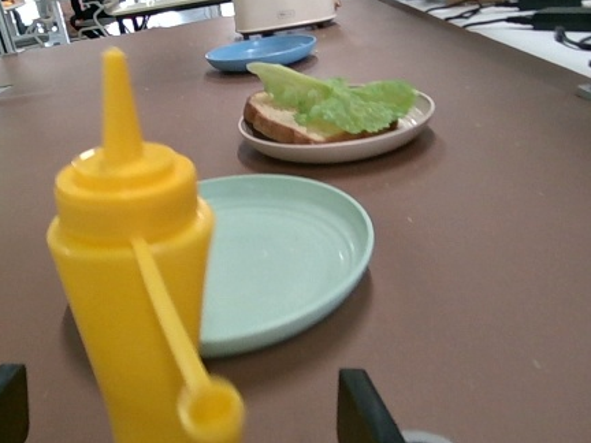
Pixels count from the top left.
Gripper needs to face the lettuce. What's the shift across and up/down?
(A) 0.118 m to the right, 0.097 m down
(B) 0.118 m to the left, 0.097 m down
(C) 0.118 m to the right, 0.097 m up
(D) 0.118 m to the left, 0.097 m up
-> C
Compute the left/right, up/down and forward/back components of the move to the yellow squeeze bottle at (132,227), in the hand frame.
(A) 0.012 m to the left, 0.053 m up, 0.028 m back
(B) 0.012 m to the left, 0.053 m down, 0.028 m back
-> A
The mint green plate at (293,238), left or right of the fingertips, and how much?
(A) 0.061 m to the right
(B) 0.061 m to the left
-> A
